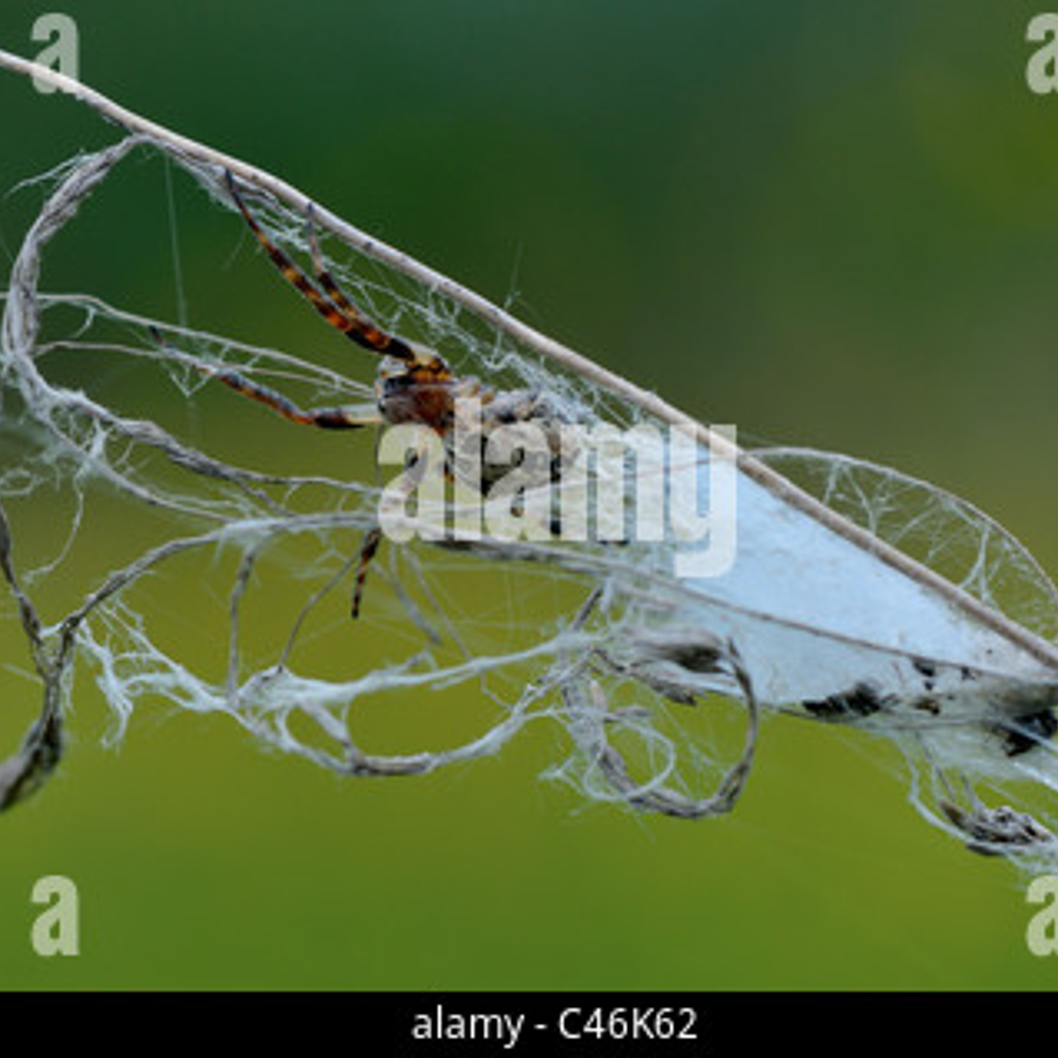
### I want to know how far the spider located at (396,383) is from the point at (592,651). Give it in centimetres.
1.8 centimetres

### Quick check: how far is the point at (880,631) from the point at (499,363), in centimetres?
2.5 centimetres

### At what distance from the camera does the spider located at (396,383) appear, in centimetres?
11.2 centimetres

